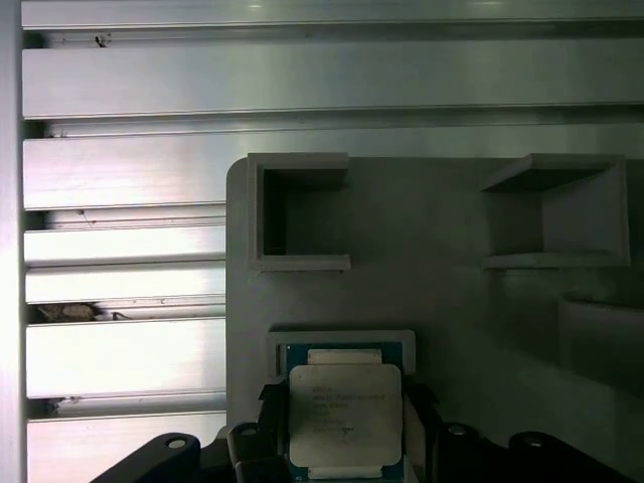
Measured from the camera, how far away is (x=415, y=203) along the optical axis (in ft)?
0.55

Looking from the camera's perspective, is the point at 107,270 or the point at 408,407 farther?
the point at 107,270

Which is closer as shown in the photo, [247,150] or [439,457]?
[439,457]

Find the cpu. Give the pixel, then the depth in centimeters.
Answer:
(345, 413), 14.5 centimeters

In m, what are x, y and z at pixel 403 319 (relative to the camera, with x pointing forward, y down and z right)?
(0.166, 0.030, 0.034)

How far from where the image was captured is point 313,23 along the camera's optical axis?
0.581 ft

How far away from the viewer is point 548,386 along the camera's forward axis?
16.8 cm

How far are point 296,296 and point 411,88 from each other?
0.10 m

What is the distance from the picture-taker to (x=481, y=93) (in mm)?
178

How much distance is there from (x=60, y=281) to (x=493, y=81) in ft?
0.69

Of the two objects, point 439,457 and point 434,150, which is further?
point 434,150

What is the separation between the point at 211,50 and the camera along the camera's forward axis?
0.17m

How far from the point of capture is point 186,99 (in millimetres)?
173

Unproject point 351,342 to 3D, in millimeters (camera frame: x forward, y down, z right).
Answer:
(153, 37, 11)

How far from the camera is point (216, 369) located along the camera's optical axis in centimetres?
16.8

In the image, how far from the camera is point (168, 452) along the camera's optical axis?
0.309 ft

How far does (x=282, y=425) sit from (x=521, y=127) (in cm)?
15.9

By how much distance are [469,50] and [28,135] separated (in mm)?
199
